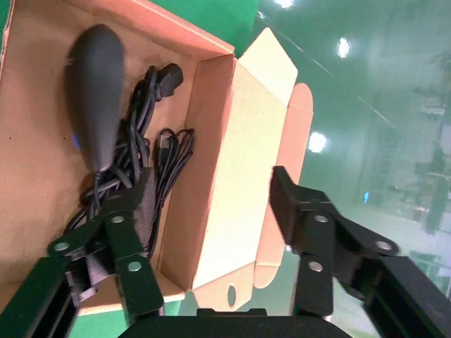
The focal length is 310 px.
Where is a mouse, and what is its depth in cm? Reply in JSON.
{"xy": [97, 92], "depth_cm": 22.6}
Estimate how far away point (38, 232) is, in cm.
24.7
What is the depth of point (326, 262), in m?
0.092
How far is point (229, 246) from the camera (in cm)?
36.2
